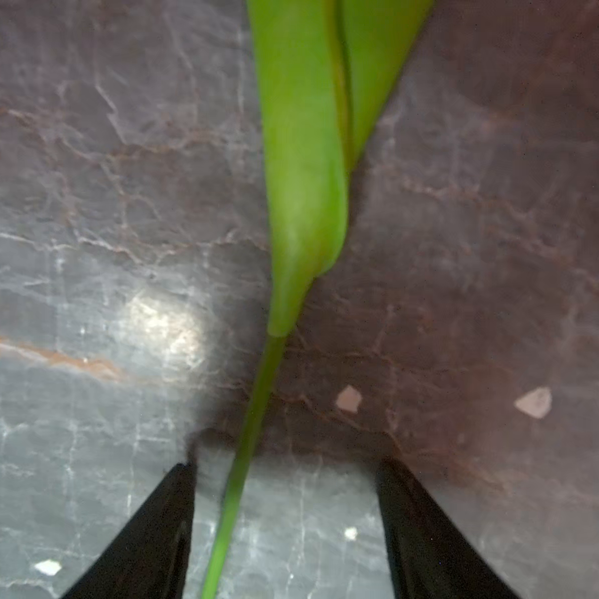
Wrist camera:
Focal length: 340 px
(1) I need to line up with the stem at (250, 440). How far sideways? Answer in centimetres.
Solution: left 1.0 cm
(2) Depth of the stem at (250, 440) from the viewer?
(1) 6.8 cm
(2) 9.5 cm
(3) 3.4 cm
(4) 4.8 cm
Solution: 2
